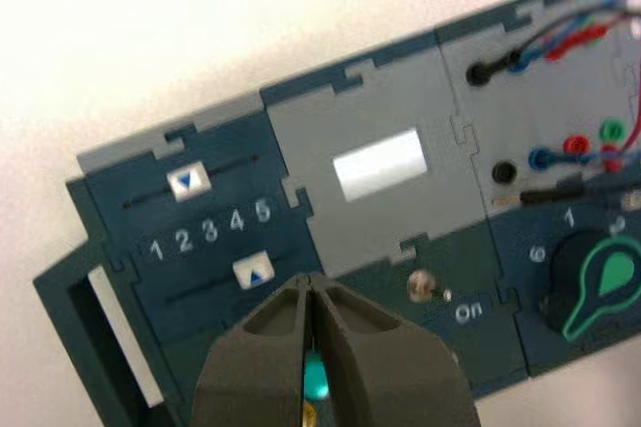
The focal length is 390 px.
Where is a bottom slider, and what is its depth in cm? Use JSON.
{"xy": [253, 270], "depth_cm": 20.1}
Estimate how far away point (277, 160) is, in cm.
20.8
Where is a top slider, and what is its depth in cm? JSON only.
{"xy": [189, 181], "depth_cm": 19.0}
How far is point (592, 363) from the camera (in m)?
0.35
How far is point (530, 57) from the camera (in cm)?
21.0
